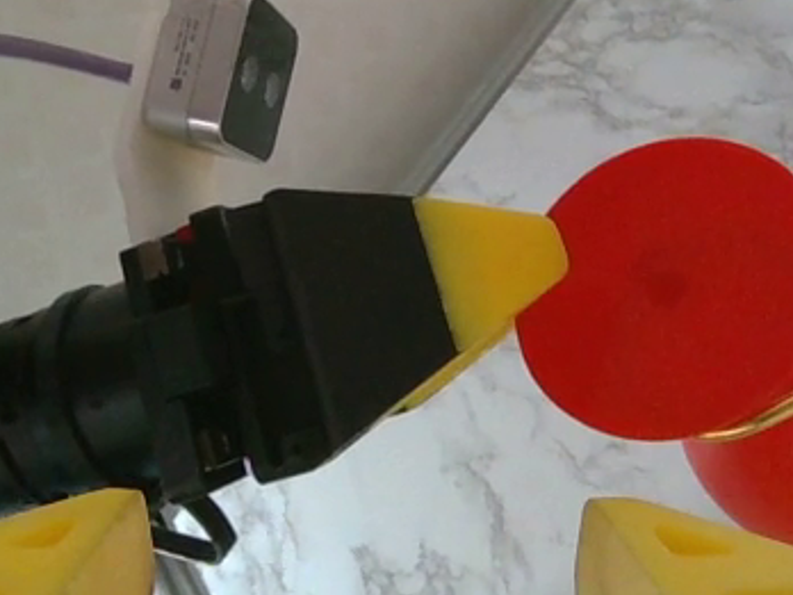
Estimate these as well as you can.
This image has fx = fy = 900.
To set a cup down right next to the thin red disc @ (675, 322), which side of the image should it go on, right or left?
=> Right.
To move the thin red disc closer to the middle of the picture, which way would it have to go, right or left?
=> Left.
